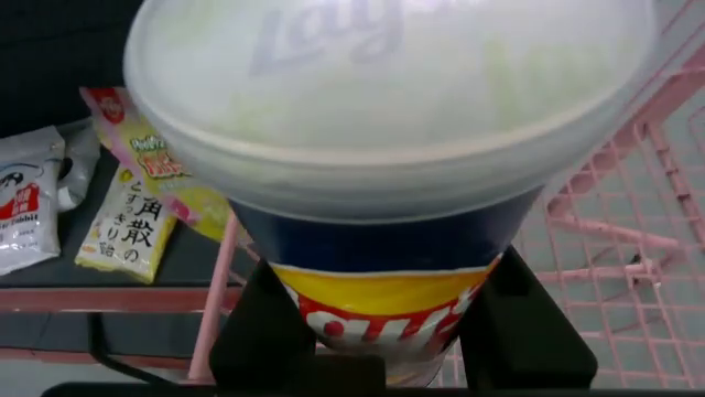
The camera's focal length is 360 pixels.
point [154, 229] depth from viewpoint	476 millimeters.
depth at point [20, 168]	556 millimeters.
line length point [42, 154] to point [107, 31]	235 millimeters.
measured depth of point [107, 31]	483 millimeters.
